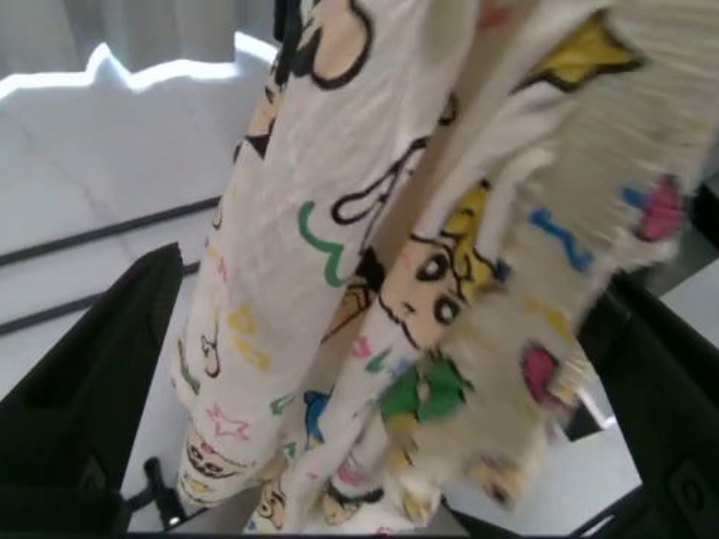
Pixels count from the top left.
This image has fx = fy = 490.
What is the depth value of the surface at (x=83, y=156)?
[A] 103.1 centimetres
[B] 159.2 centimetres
A
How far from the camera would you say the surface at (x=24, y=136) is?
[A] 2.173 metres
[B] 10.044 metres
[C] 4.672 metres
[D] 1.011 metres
D
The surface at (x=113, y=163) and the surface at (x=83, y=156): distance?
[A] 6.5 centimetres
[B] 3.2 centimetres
A
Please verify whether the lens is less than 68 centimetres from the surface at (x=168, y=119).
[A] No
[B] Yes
A
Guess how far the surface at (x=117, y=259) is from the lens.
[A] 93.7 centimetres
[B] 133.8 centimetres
A
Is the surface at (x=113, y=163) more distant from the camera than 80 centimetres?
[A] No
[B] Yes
B
